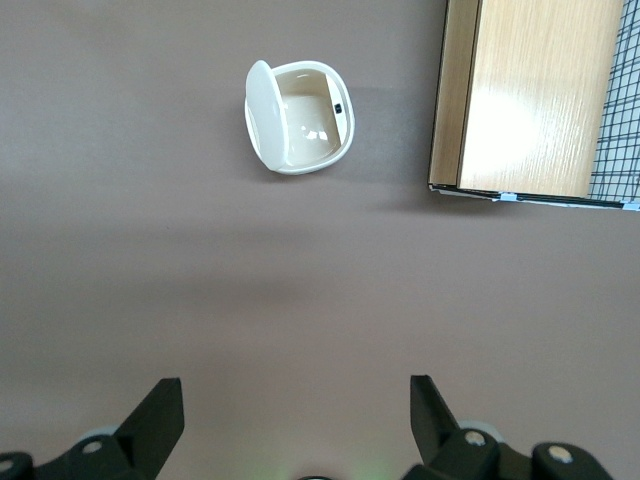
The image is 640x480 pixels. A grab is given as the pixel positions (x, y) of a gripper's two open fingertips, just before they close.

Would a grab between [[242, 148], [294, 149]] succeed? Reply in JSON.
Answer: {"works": false, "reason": "slips"}

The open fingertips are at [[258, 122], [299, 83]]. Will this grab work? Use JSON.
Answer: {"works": true}

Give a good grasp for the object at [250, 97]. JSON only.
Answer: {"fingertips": [[225, 131], [299, 105]]}

